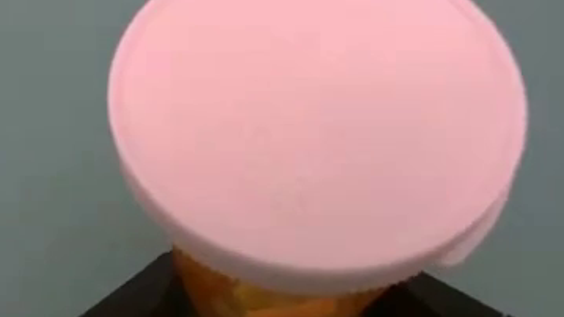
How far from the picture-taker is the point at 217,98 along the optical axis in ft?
0.197

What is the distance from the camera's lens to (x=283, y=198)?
0.054 metres

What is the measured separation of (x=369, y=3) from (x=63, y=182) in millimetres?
82

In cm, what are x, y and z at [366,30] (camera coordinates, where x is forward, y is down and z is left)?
(6.5, -1.6, -1.0)

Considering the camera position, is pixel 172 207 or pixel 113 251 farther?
pixel 113 251

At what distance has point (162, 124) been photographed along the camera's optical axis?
0.058 metres

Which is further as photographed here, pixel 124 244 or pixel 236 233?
pixel 124 244

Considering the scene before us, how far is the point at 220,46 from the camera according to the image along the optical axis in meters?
0.064

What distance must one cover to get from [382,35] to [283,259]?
1.23 inches

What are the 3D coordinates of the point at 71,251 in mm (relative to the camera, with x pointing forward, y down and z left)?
(107, 21, 47)

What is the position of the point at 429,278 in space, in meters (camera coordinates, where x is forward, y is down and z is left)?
(0.092, 0.021, -0.026)

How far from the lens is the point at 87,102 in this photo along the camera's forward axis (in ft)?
0.416

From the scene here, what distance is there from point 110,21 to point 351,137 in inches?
4.21

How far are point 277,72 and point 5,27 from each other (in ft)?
0.364

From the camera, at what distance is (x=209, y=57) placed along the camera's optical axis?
63mm

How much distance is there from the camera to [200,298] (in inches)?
3.57

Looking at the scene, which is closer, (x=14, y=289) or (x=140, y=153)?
(x=140, y=153)

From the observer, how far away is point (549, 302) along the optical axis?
0.369 feet

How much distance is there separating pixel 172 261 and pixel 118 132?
0.046m

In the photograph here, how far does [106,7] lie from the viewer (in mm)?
144
